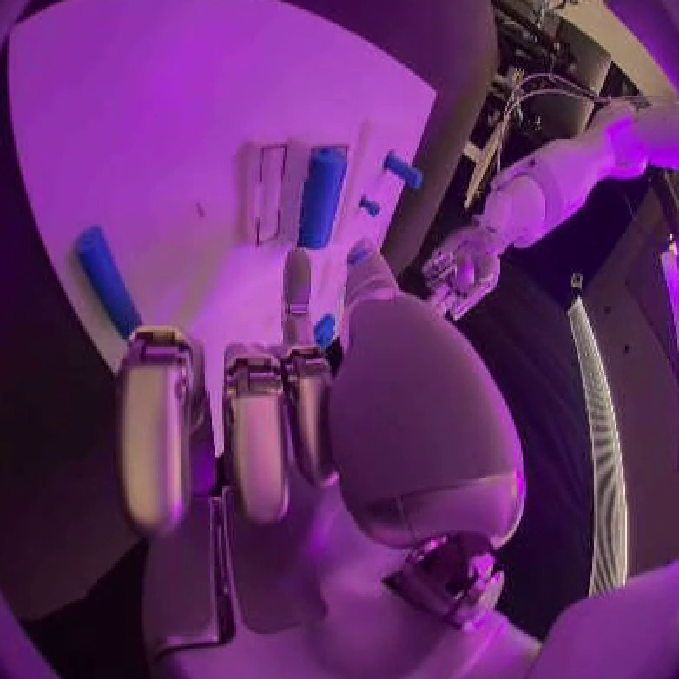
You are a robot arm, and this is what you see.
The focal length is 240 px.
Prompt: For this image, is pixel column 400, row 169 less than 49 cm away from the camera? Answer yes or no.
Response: Yes.

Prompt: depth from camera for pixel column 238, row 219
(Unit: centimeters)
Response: Approx. 13.8 cm.

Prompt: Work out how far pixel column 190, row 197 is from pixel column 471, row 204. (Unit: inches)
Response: Approx. 69.9 in.

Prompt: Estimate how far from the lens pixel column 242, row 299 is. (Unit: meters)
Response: Approx. 0.182 m.

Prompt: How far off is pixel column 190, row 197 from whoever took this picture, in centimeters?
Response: Approx. 10.2 cm.

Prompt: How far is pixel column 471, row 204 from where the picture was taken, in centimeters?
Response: Approx. 138.2 cm.

